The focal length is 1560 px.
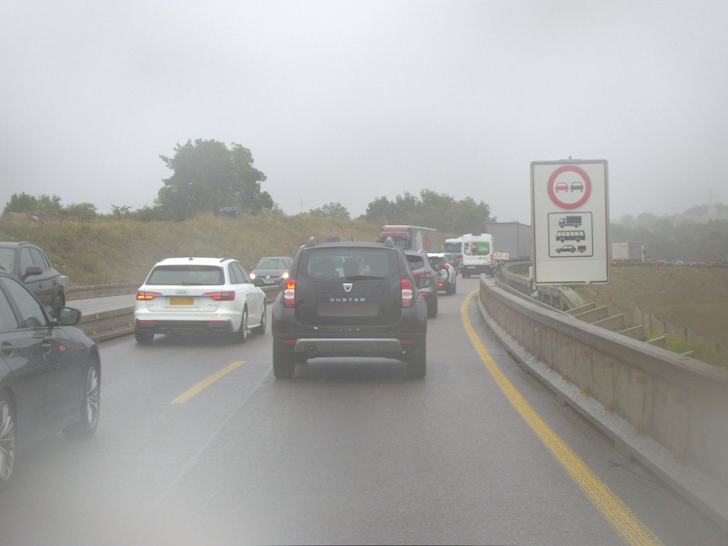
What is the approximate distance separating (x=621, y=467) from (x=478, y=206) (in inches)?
187

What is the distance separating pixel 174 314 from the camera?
24.5 m

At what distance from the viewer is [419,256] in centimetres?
2546

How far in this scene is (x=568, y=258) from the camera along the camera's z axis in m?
25.2

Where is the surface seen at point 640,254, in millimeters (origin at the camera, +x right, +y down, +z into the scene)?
(4460, -300, 25096)

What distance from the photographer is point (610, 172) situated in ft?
82.5

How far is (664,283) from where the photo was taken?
24968 millimetres

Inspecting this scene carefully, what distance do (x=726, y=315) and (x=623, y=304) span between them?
5.36 feet

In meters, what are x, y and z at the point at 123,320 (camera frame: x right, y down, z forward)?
(-3.76, 0.73, 24.46)

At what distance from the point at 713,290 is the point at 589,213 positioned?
7.61ft

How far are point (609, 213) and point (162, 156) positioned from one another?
7209mm

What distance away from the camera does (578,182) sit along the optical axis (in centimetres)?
2518

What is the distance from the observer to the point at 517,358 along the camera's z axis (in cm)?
2524

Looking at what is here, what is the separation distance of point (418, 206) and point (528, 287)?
87.7 inches

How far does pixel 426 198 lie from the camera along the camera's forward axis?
25381mm

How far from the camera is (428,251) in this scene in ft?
83.5

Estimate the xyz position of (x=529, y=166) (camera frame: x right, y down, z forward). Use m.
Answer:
(2.69, -1.72, 25.29)

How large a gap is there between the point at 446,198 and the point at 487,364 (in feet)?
9.06
